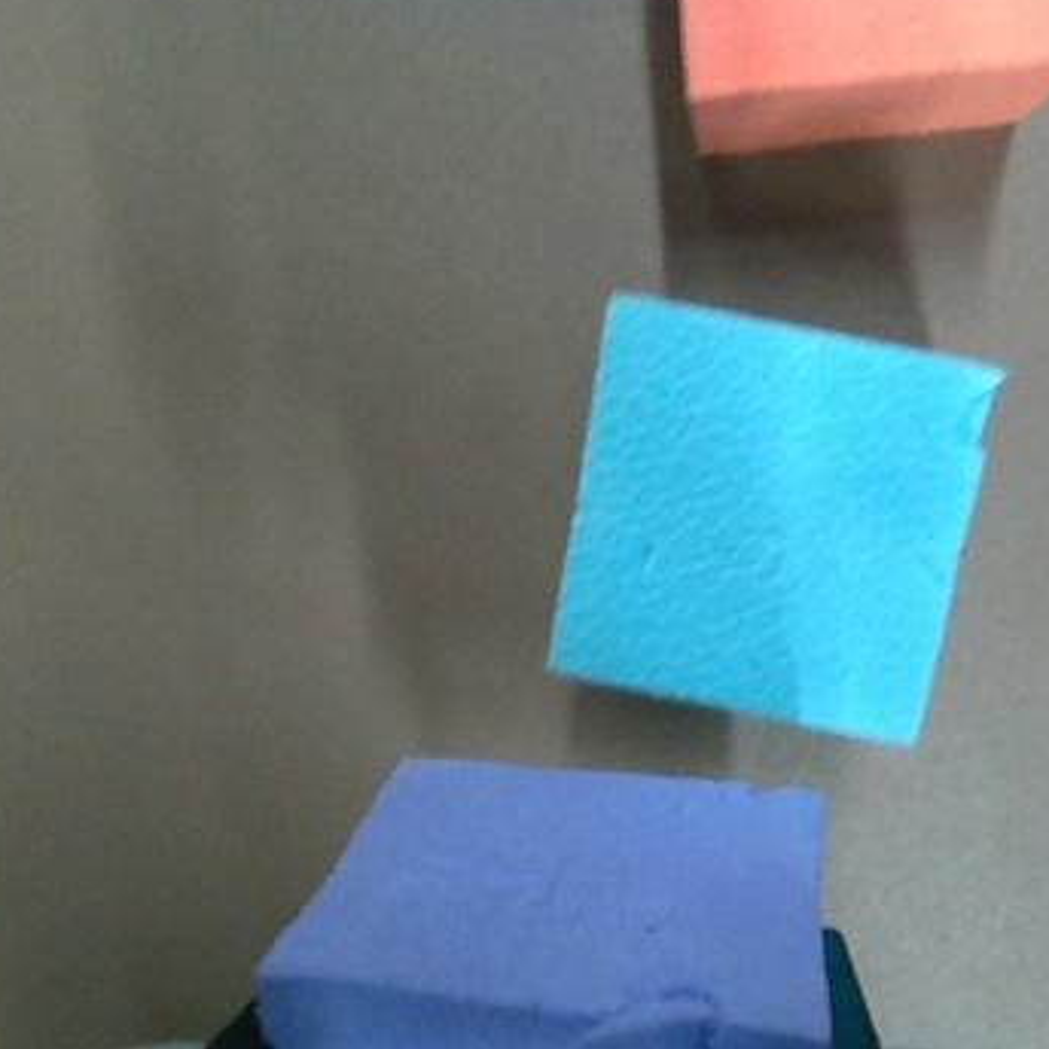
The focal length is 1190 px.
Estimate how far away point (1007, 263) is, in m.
0.23
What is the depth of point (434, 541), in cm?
24.4
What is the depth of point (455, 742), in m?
0.25
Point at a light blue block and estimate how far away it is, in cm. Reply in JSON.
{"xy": [779, 480], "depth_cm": 17.6}
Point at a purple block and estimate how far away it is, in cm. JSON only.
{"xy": [550, 1013], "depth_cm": 12.0}
